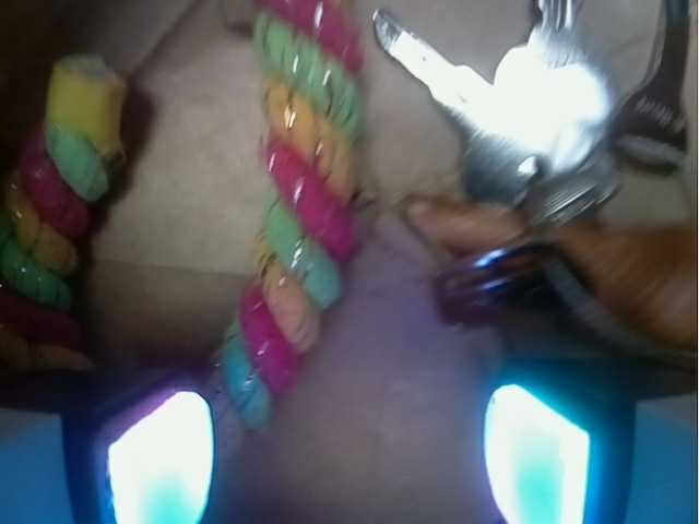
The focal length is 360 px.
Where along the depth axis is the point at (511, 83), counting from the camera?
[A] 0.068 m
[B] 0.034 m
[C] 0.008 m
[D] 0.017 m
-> A
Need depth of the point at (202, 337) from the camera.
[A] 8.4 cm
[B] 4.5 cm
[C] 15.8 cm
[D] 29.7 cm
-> A
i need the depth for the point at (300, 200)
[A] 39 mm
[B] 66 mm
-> B
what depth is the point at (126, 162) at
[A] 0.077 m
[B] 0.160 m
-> A
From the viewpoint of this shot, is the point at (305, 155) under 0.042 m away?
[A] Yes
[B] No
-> B
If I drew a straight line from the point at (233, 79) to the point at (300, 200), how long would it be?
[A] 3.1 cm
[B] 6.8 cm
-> A
